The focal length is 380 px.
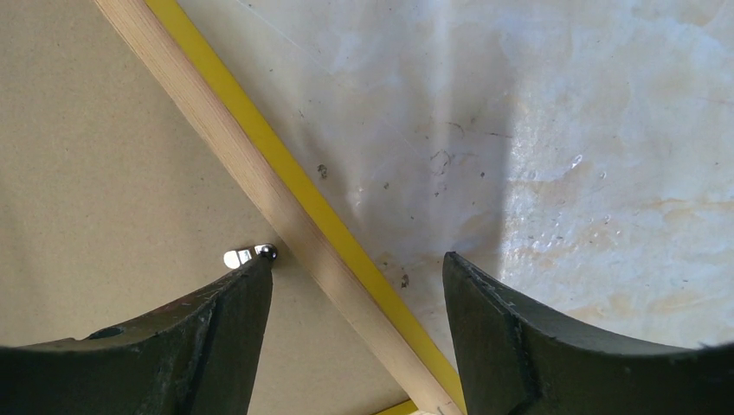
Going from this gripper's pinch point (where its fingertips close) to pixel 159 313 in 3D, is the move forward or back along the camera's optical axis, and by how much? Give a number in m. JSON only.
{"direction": "back", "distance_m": 0.062}

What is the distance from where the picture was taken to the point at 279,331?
0.17 meters

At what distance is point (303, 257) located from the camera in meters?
0.15

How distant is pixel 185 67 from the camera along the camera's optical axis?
0.443ft

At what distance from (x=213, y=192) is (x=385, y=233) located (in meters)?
0.07

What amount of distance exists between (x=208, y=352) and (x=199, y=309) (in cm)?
1.0

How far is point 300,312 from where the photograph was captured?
0.17 metres

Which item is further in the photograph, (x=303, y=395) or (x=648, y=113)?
(x=303, y=395)

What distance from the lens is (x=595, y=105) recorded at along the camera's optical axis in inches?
4.88

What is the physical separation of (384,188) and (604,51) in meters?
0.09

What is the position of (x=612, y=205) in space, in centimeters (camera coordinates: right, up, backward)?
(8.8, 0.2, -13.4)

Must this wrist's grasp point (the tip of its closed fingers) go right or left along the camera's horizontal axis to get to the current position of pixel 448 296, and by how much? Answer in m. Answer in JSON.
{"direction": "right", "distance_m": 0.034}

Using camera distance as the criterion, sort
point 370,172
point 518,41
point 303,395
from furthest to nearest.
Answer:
point 303,395 → point 370,172 → point 518,41

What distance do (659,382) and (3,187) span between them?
234 millimetres

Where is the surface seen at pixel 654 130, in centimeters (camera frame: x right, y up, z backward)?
(9.6, 2.7, -12.3)

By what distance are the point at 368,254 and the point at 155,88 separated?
0.11 m

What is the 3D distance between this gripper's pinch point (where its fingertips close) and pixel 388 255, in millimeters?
14

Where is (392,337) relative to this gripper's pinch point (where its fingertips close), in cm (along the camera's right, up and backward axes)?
(1.5, -3.3, -0.8)

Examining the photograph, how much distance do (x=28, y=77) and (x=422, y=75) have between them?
6.13 inches

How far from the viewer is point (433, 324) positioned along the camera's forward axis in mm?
162

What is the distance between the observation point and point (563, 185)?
13.4 centimetres

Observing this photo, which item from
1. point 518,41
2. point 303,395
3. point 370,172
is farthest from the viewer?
point 303,395

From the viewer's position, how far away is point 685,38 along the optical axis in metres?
0.11

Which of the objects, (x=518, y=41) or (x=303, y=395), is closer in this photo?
(x=518, y=41)

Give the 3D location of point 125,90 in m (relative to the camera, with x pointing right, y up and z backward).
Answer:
(-0.094, 0.047, -0.144)

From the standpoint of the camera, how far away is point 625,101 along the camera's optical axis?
0.401 feet

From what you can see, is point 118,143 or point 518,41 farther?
point 118,143
